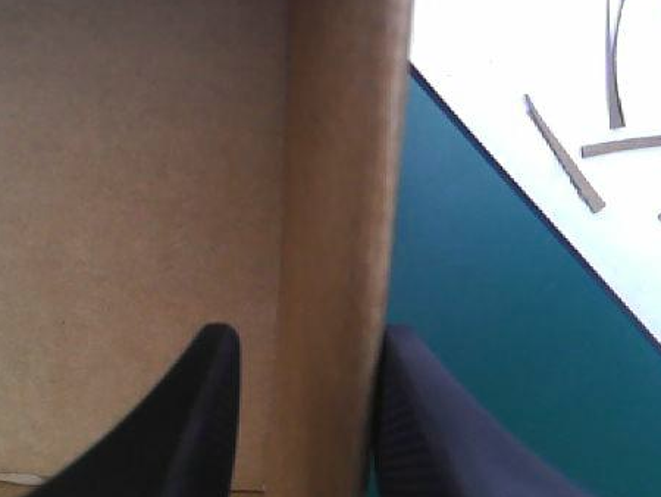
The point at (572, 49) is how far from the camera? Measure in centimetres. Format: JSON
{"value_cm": 26.6}
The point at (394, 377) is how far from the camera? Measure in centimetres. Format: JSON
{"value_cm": 10.5}
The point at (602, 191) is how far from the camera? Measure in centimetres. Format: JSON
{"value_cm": 27.5}
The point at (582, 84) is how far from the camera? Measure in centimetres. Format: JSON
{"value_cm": 26.8}
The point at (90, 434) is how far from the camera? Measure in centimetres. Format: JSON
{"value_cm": 20.5}
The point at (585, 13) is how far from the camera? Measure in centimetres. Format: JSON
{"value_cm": 26.4}
